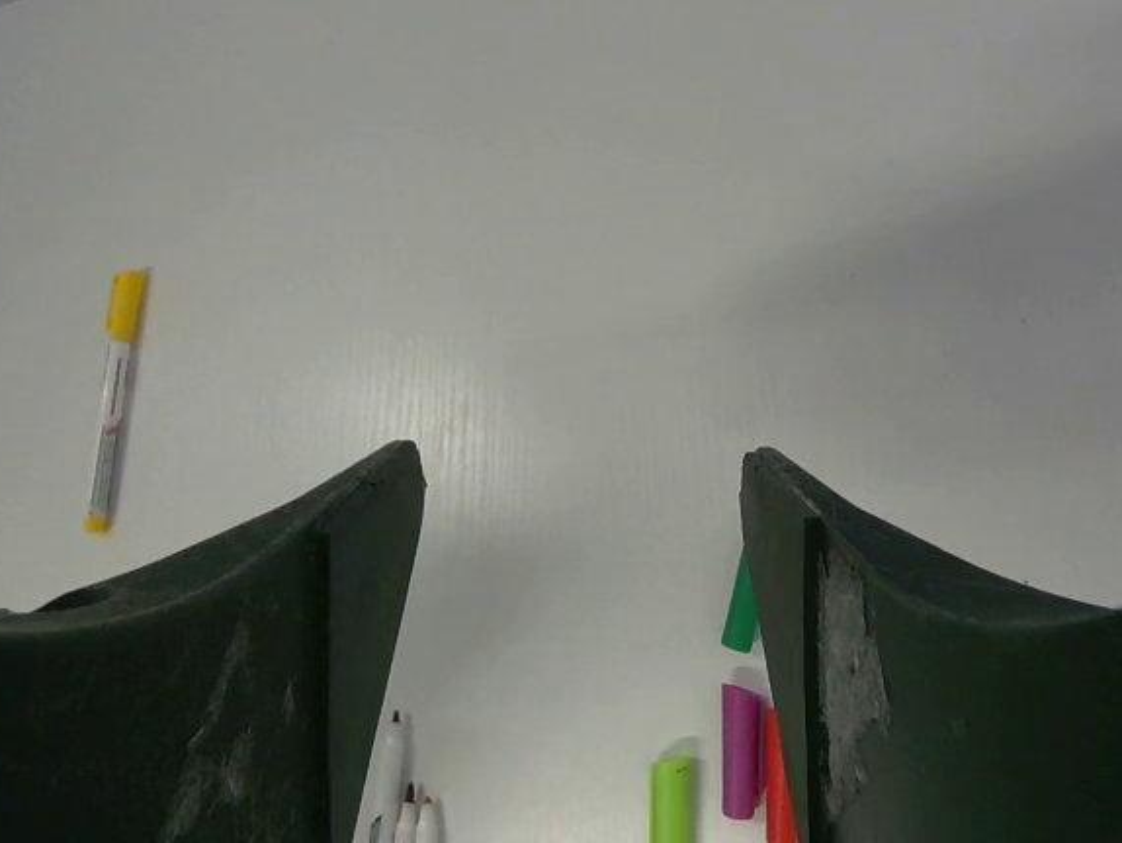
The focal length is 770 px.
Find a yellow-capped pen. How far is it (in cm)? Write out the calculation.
Location: (129, 286)
Opposite edges: (91, 530), (131, 271)
Size in the image = sqrt((131 - 91)^2 + (530 - 271)^2) = 262 px
True size ≈ 13.8 cm
Depth = focal length * true size / size in the image = 770 * 13.8 / 262 = 40.6 cm
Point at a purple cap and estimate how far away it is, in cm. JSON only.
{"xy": [741, 705], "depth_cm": 26.2}
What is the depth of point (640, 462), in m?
0.30
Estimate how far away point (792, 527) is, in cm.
10.5
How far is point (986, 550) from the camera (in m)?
0.26
